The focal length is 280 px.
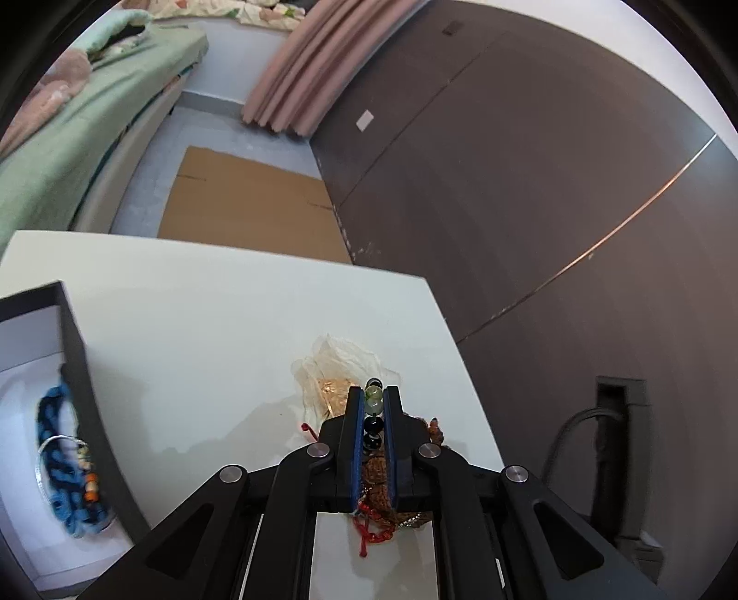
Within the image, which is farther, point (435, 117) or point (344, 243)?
point (344, 243)

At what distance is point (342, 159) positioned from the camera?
3.697ft

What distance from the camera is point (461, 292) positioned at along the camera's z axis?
2.295 feet

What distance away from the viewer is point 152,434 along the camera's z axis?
0.350 ft

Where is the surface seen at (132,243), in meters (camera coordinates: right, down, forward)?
(-0.170, -0.055, 0.143)

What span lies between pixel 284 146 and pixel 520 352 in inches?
55.96

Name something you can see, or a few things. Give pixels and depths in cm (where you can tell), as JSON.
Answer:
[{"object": "blue braided bracelet", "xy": [60, 457]}, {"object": "crumpled clear plastic bag", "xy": [337, 369]}, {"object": "dark open box", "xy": [79, 369]}, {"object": "dark brown wall", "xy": [554, 185], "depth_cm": 50.3}, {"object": "floor", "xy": [223, 136], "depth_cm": 98.2}]

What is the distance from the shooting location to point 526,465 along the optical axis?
1.748ft

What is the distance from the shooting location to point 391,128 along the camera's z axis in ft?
2.969

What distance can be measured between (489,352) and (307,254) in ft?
2.118

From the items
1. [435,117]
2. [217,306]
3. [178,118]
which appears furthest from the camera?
[178,118]

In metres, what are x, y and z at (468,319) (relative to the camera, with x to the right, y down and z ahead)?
(0.242, -0.003, 0.683)

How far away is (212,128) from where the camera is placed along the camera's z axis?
96.3cm

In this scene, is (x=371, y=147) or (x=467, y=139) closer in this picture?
(x=467, y=139)

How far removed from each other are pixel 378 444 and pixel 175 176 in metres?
1.067

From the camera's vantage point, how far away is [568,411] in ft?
1.570

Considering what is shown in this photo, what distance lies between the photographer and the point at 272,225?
2.905 feet

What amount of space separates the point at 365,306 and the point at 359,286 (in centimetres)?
2.2
